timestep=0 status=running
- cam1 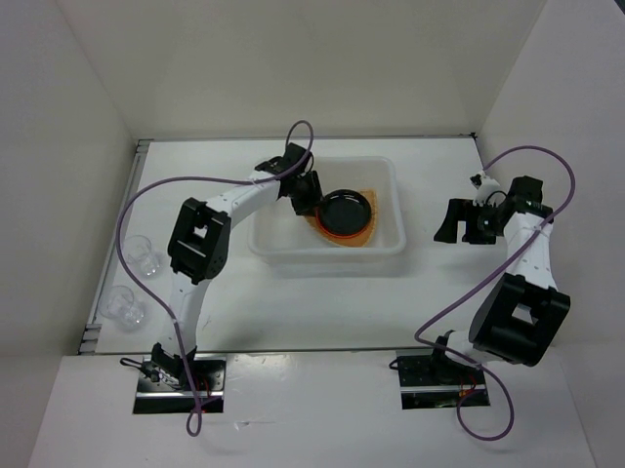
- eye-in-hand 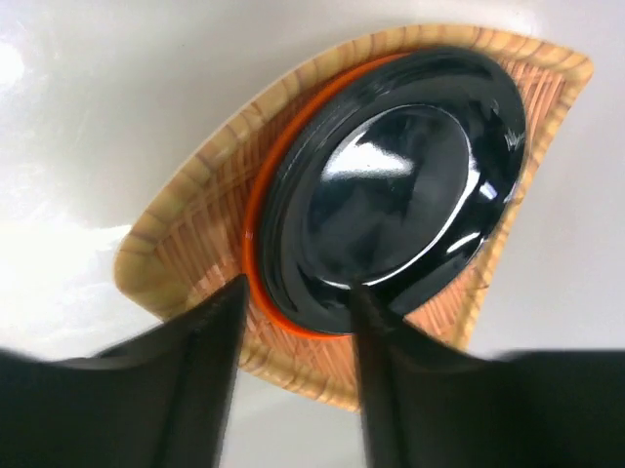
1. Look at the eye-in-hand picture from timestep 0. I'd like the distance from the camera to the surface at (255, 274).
162 mm
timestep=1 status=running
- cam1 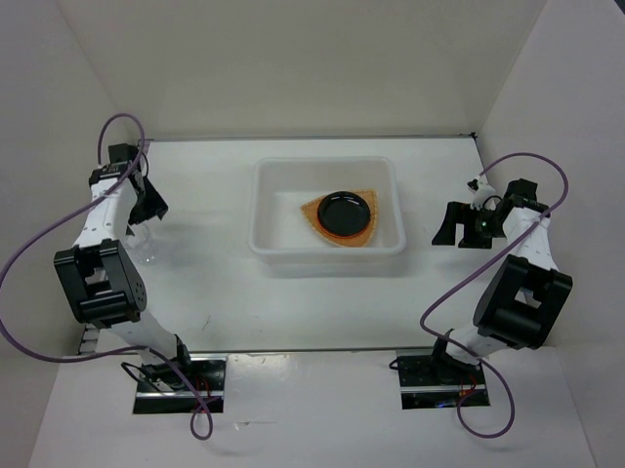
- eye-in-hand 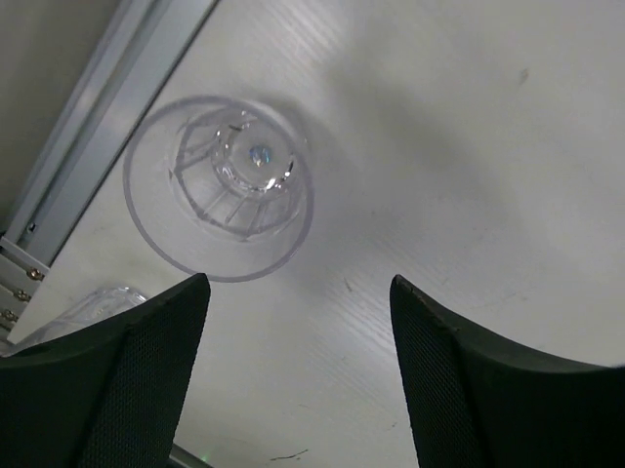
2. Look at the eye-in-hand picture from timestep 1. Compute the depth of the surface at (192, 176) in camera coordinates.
254 mm
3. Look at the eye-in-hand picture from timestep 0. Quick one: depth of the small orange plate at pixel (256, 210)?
147 mm
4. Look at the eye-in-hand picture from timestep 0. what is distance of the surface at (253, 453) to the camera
288 mm
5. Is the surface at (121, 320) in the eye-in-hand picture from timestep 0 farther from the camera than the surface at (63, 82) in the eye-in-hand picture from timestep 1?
no
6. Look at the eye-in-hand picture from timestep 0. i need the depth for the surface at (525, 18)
220 mm
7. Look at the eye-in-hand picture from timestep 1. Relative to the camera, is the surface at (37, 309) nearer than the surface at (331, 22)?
no
